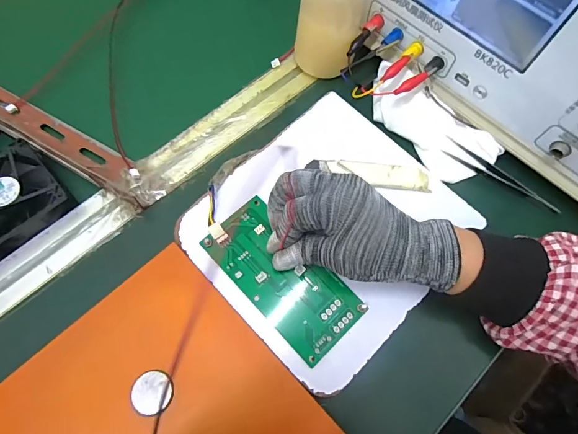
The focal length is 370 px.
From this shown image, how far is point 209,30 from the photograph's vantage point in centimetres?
50.8

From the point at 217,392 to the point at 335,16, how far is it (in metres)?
0.334

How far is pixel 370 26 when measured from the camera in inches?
14.31

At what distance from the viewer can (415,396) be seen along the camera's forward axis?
0.319 meters

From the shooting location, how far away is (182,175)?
350mm

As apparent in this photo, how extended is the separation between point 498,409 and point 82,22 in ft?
3.423

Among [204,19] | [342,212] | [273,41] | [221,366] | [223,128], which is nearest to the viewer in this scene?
[342,212]

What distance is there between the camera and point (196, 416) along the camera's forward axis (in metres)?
0.260

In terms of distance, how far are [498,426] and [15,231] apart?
83.1 centimetres

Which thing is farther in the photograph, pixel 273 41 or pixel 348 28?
pixel 273 41

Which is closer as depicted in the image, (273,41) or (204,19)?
(204,19)

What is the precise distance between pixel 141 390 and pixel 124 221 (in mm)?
146

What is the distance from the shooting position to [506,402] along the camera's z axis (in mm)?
804

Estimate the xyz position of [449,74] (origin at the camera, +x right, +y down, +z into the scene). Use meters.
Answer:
(0.155, -0.137, 0.353)

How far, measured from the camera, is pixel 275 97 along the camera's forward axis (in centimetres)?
38.7

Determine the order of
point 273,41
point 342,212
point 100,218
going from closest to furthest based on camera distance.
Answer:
point 342,212
point 100,218
point 273,41

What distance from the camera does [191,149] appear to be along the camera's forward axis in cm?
36.2

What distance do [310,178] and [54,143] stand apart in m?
0.260

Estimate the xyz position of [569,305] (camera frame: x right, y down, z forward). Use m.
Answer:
(0.197, 0.062, 0.258)

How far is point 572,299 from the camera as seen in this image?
25.7 centimetres

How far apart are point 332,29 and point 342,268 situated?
231 millimetres

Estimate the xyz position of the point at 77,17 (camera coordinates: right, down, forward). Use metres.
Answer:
(-0.282, -0.266, 0.488)

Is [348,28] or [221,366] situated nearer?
[221,366]
